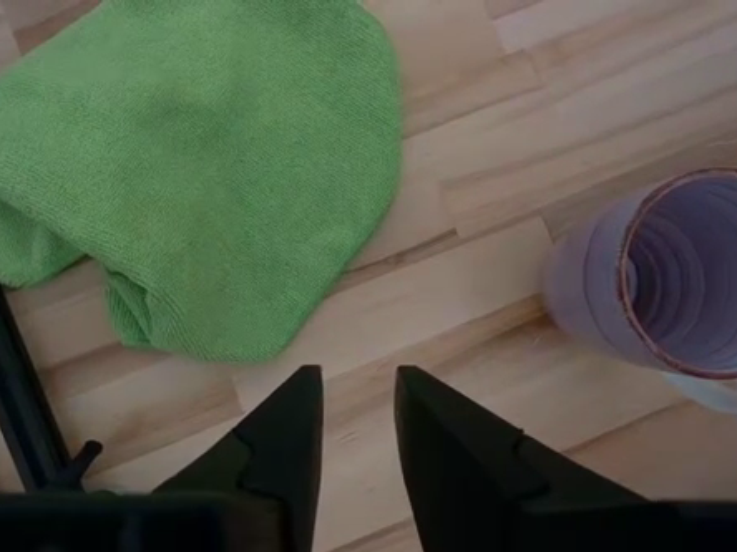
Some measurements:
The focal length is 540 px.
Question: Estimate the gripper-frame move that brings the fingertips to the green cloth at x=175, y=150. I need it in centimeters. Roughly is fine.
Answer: left by 8 centimeters, then up by 4 centimeters, then forward by 19 centimeters

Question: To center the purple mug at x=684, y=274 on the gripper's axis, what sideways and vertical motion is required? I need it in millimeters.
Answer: right by 182 millimeters, then down by 25 millimeters

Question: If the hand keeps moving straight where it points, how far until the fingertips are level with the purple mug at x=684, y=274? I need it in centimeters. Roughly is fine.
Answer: 17 centimeters

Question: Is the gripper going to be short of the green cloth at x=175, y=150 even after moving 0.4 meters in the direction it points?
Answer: no

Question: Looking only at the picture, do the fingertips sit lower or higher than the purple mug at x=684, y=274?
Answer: lower

